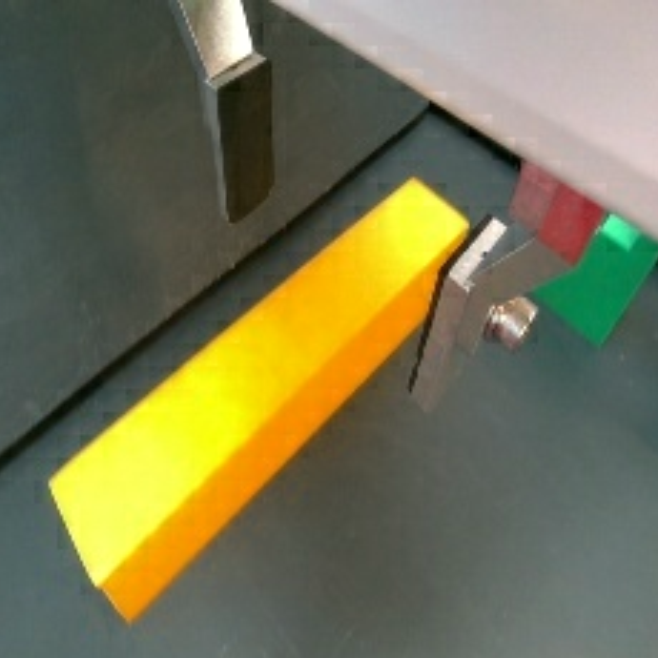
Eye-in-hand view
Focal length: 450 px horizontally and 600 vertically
If the camera stays put, does the long yellow-orange rectangular bar need to go right or left to end up horizontally centred? right
Which direction, right or left, gets the green stepped block at (593, 298) over to the long yellow-orange rectangular bar? left
Which direction on screen, down or up, brings the green stepped block at (593, 298) to the long yellow-orange rectangular bar? down
